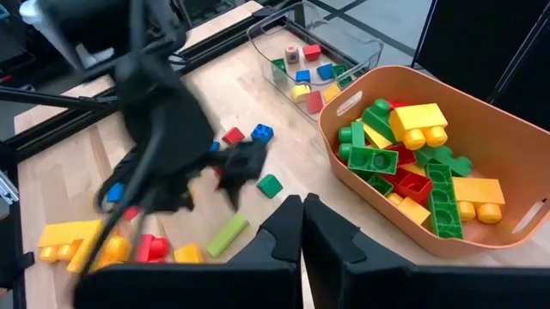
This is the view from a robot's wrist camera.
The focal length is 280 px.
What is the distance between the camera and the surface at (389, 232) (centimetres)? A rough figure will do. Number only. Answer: 41
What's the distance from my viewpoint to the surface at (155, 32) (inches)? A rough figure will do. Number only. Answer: 9
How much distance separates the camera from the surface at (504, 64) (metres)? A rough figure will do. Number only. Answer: 1.27
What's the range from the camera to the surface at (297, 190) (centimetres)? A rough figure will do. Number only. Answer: 47
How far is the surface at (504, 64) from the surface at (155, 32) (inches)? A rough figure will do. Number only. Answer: 62
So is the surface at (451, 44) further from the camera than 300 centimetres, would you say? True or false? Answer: false
